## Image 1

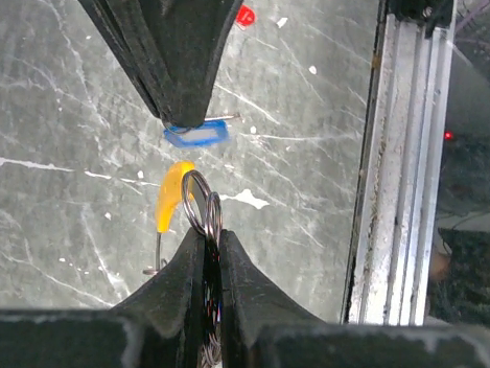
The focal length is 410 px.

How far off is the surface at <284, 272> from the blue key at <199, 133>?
~36.6 centimeters
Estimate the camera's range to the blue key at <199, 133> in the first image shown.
~13.5 centimeters
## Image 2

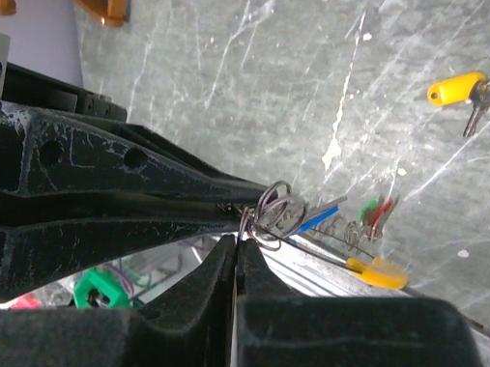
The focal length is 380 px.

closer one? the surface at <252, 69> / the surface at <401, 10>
the surface at <401, 10>
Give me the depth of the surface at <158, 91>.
~59.6 centimeters
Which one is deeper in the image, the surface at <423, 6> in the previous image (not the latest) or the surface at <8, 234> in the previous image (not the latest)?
the surface at <423, 6> in the previous image (not the latest)
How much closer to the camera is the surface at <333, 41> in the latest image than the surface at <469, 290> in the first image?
10.3 centimeters
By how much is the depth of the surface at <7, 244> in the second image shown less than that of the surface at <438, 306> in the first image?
40.1 centimeters
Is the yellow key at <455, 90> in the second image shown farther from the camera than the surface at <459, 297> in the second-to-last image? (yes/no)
no
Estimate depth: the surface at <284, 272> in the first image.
~47.6 centimeters
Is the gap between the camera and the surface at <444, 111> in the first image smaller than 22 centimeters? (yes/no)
no
